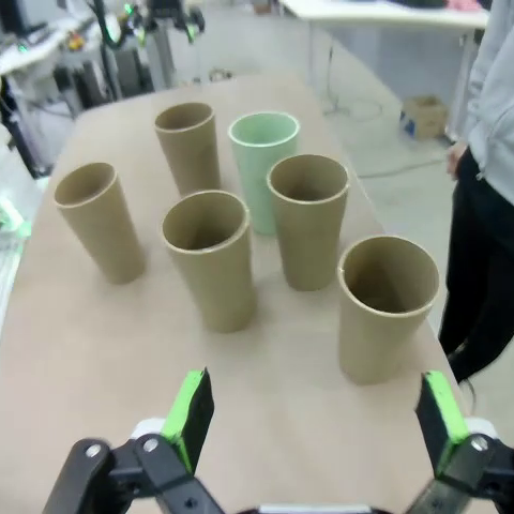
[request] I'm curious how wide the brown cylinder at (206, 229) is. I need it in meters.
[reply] 0.071 m.
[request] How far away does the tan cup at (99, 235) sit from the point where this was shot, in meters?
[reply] 0.431 m.
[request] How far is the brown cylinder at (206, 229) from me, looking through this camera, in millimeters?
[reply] 417 mm.
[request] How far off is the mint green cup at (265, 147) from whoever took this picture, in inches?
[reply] 17.1 in.
